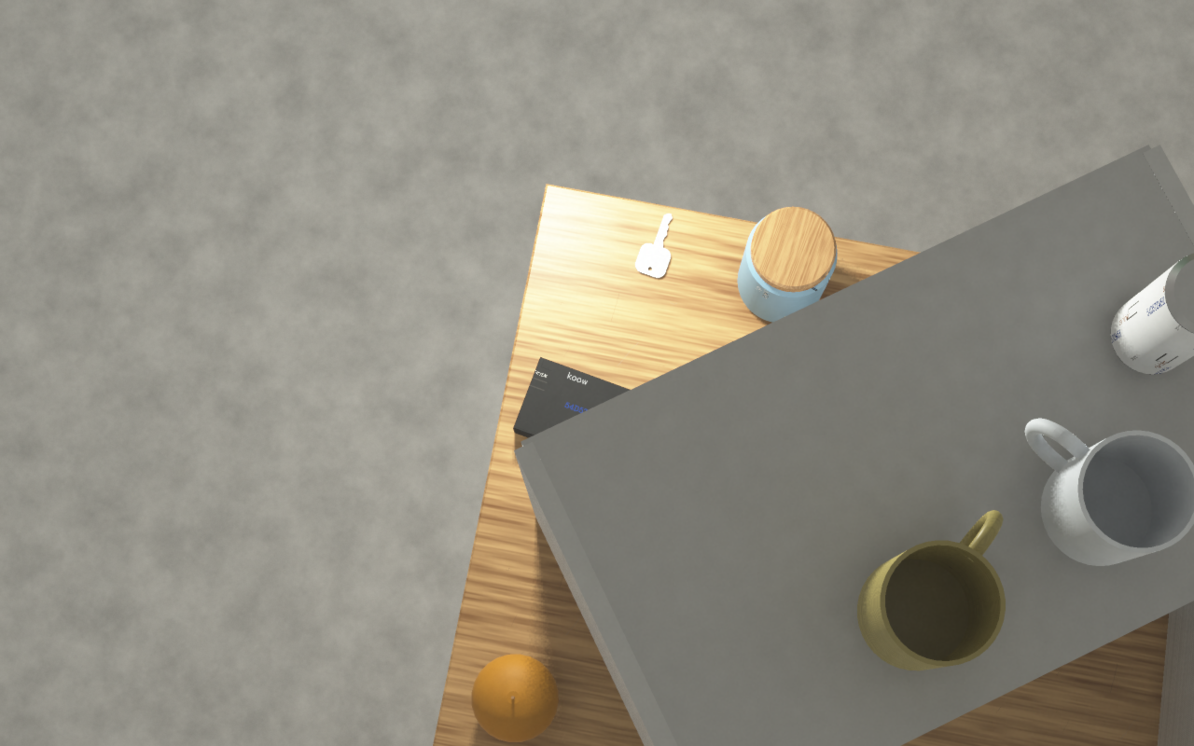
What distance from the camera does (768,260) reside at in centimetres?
157.9

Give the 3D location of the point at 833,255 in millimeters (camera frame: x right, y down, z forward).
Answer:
(196, -98, 1580)

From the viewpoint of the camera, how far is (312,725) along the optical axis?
2.46 meters

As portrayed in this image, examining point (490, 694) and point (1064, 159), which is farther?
point (1064, 159)

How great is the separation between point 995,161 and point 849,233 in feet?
0.74

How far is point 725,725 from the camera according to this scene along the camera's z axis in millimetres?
1231

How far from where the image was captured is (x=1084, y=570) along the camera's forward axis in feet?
4.09

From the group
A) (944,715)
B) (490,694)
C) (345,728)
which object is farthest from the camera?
(345,728)

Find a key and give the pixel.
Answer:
[655,253]

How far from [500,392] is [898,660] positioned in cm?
139.6

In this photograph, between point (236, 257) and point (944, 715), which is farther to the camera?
point (236, 257)

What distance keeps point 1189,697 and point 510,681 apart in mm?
557

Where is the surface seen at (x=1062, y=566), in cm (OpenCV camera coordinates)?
(30.5, 12.7, 124.9)

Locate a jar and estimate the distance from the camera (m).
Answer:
(786, 263), 1.579 m

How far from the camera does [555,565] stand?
5.458 feet

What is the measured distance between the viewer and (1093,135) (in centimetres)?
260.2

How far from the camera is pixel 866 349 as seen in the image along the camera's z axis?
1.27 meters

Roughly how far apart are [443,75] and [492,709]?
4.114ft

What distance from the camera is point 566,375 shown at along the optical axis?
1.67m
